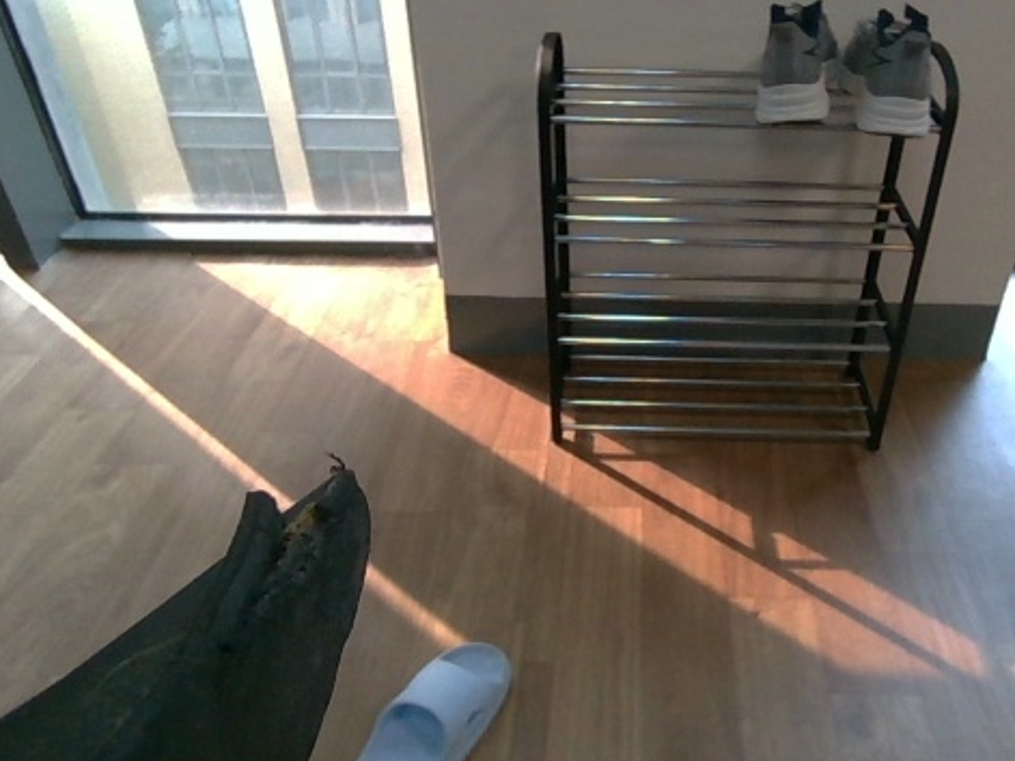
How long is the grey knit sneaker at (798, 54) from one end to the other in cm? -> I'd put the grey knit sneaker at (798, 54) at 12.9 cm.
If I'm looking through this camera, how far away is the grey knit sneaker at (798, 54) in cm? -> 95.6 cm from the camera.
